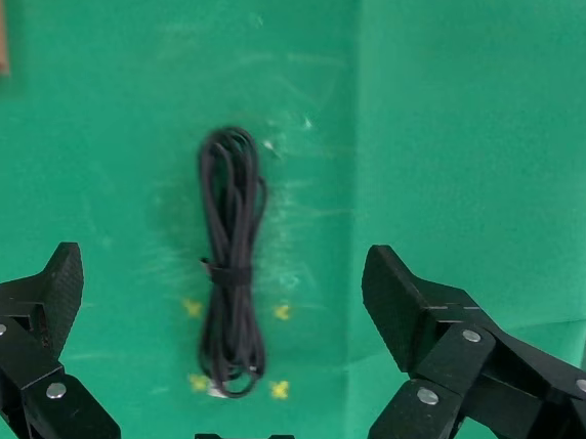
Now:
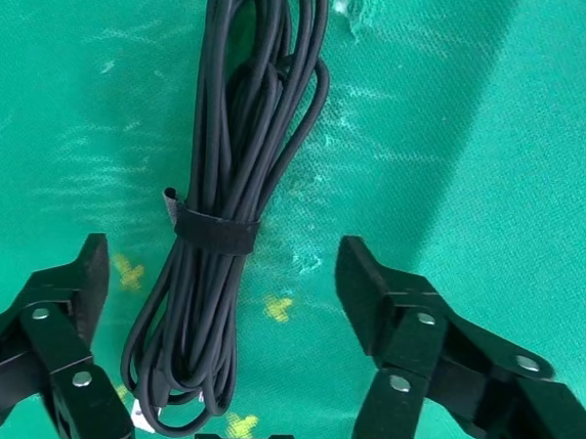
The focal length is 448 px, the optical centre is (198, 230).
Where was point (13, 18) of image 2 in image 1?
[107, 189]
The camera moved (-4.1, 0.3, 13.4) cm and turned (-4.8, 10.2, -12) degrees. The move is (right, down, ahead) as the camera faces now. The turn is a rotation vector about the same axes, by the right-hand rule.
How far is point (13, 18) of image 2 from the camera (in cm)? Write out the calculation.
In image 1: (107, 189)
Lens distortion: small
Corrected for the turn = (107, 189) rotated by (4.8, -10.2, 12) degrees = (34, 120)
Disparity in y = 120 - 18 = 102 px
Pixels from centre = 120 - 230 = -110 px
Depth = (focal length * move down - pixels from centre * move ahead) / disparity = (448 * 0.3 - (-110) * 13.4) / 102 = (134.4 - (-1474)) / 102 = 1608.4 / 102 = 15.8 cm
